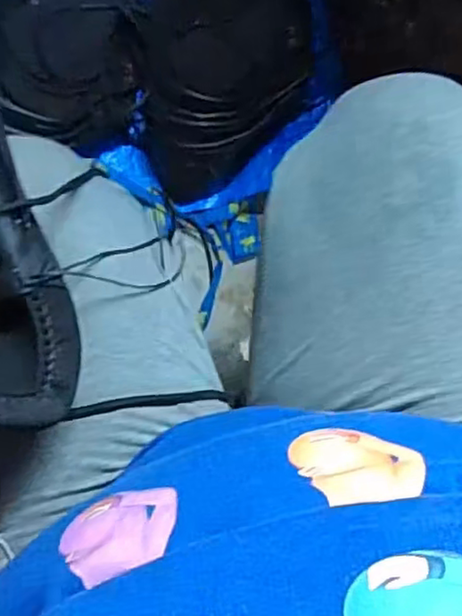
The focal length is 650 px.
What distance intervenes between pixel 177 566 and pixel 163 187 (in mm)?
623

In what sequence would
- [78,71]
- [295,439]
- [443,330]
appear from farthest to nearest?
[78,71] → [443,330] → [295,439]

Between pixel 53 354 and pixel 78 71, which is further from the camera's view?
pixel 78 71

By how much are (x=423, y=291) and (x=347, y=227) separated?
0.061 meters

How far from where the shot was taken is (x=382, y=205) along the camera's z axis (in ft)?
1.302

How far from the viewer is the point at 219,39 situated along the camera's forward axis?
78.8 cm

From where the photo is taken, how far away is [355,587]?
172 mm

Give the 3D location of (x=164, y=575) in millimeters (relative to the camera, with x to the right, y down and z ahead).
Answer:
(-21, 85, 202)

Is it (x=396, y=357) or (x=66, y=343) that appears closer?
(x=66, y=343)

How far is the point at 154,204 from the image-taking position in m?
0.779

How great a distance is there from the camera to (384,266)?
39.4cm

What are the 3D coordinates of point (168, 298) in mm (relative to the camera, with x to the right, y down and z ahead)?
(-40, -6, 422)

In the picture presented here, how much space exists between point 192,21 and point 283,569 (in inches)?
28.84

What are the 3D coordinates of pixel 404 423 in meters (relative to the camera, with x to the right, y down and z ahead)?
(0.077, 0.052, 0.287)

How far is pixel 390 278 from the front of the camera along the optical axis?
15.42 inches

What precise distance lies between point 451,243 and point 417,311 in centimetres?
4.5

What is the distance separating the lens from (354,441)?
0.882 ft

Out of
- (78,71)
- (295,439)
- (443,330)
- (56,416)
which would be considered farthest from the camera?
(78,71)

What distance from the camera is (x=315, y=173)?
42.1cm

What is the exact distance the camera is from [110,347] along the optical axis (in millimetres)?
376

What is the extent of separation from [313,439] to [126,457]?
13.6 centimetres

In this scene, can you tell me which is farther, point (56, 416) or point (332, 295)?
point (332, 295)

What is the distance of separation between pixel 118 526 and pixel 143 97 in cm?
62.4
